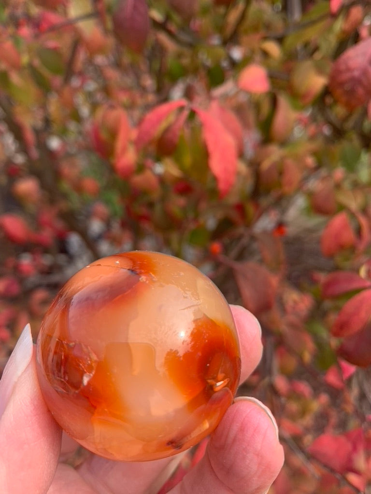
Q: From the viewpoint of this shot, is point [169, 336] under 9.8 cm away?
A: no
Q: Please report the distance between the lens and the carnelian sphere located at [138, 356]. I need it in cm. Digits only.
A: 14.2
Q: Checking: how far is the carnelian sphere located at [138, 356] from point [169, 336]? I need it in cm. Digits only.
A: 0.9
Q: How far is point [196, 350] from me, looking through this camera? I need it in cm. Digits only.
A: 14.5
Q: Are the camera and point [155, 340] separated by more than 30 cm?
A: no
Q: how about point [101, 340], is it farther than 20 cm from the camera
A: no
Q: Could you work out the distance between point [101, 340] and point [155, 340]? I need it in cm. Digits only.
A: 1.3
